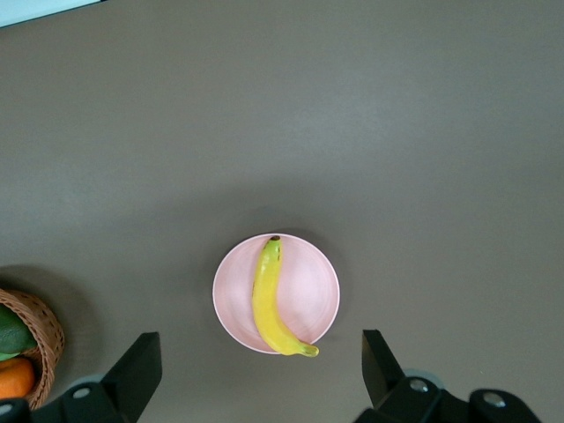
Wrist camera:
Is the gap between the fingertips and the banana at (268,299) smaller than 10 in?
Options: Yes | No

No

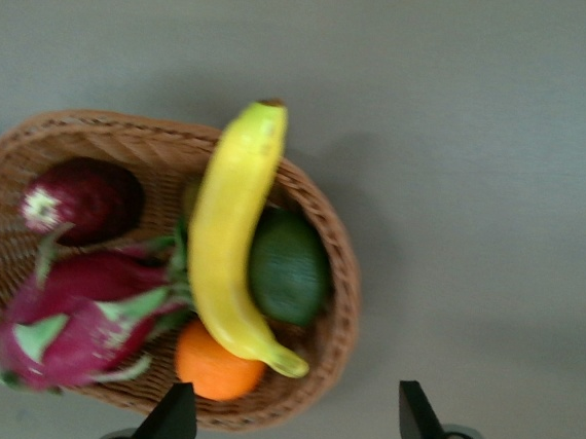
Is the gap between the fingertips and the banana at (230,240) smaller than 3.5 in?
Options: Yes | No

No

